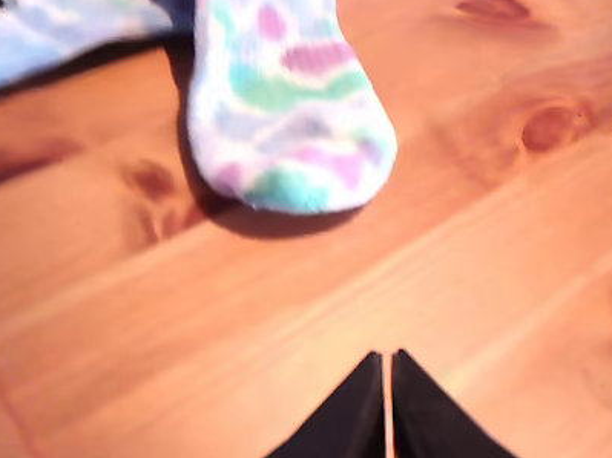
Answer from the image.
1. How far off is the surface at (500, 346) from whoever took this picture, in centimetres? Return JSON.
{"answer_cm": 24.1}
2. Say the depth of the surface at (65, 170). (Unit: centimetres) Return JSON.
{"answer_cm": 25.5}
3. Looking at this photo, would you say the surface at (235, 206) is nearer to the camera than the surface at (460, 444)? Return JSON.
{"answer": false}
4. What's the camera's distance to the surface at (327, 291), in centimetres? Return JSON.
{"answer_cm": 24.4}
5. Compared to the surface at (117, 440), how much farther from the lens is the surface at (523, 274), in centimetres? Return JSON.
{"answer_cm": 5.1}
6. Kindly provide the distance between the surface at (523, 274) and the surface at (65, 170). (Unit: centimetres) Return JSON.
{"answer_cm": 17.2}
